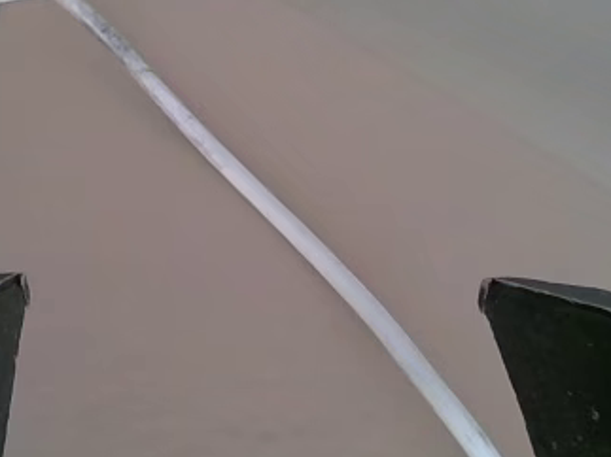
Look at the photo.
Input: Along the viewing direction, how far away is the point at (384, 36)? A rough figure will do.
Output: approx. 14 in
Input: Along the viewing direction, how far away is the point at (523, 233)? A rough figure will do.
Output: approx. 12 in
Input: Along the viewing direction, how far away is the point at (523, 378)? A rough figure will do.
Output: approx. 4 in
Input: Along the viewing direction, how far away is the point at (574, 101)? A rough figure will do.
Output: approx. 15 in
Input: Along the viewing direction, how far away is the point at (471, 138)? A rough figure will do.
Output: approx. 13 in
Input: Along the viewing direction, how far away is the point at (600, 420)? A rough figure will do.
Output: approx. 3 in
